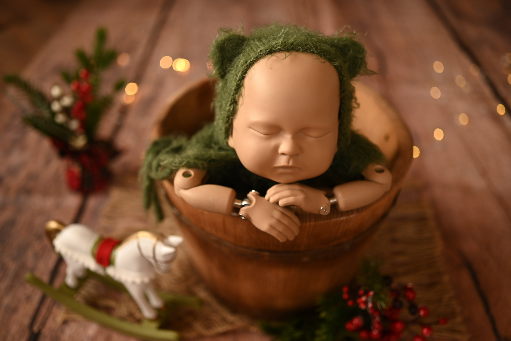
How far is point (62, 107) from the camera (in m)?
0.636
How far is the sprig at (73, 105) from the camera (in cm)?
68.0
